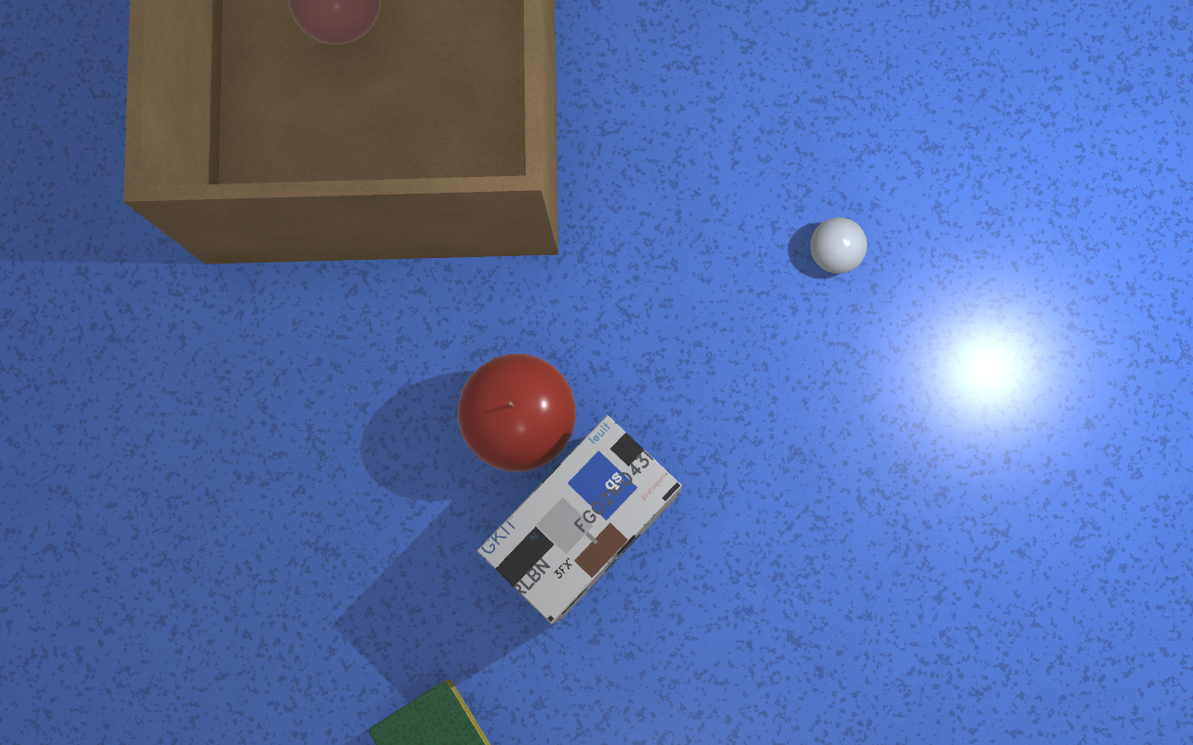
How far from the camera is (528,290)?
42.27 inches

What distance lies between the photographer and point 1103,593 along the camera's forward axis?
1.02 metres

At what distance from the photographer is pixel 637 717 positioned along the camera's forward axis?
3.359ft

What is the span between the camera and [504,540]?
0.96m

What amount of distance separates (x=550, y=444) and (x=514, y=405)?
1.47 inches

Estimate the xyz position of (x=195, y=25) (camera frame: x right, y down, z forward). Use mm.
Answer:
(-283, -245, 1043)

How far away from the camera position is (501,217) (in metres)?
0.97

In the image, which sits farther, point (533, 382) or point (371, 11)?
point (371, 11)

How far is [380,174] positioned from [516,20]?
6.06 inches

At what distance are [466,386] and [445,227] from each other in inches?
4.27

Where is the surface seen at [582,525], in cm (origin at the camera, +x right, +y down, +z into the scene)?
(-0.9, 10.0, 96.4)

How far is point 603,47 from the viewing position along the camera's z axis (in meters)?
1.10

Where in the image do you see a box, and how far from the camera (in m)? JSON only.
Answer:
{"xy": [581, 520], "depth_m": 0.964}

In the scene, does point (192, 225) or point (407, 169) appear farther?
point (407, 169)

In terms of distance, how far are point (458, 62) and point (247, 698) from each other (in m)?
0.48

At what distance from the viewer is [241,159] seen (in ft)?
3.59

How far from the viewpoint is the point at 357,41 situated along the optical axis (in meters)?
1.10
